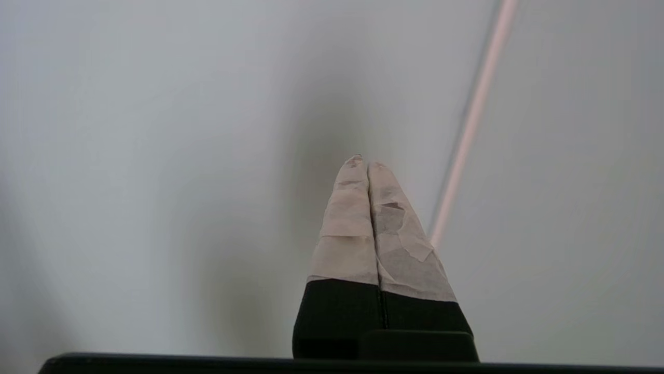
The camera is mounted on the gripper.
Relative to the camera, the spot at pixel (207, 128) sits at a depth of 318 millimeters.
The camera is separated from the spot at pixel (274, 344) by 485 millimeters.
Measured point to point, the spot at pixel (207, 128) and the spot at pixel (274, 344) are 332 millimeters apart.
